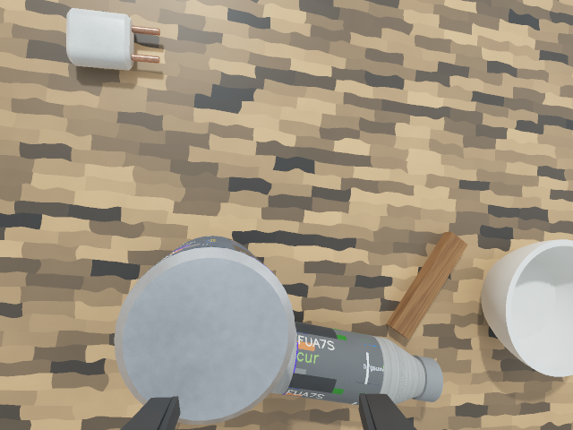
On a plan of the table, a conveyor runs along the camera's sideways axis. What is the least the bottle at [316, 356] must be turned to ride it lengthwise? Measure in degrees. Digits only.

13

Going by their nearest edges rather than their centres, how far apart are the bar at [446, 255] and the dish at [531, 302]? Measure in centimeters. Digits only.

2.9

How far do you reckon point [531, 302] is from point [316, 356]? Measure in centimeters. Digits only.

21.0

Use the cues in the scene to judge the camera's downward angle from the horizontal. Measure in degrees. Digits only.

78

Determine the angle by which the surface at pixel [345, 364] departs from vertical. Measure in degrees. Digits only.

69

